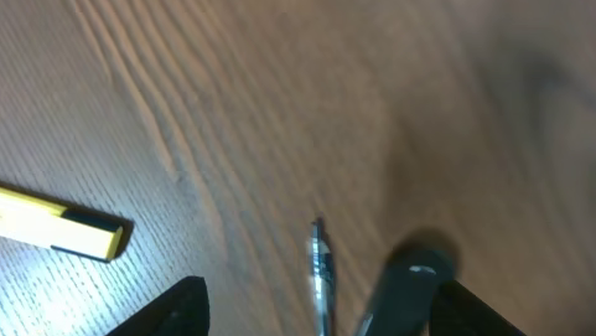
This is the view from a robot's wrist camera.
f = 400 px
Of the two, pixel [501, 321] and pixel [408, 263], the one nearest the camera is pixel [501, 321].
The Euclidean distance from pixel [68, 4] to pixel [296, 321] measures 24.9 cm.
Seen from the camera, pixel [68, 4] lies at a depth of 25.9 cm.
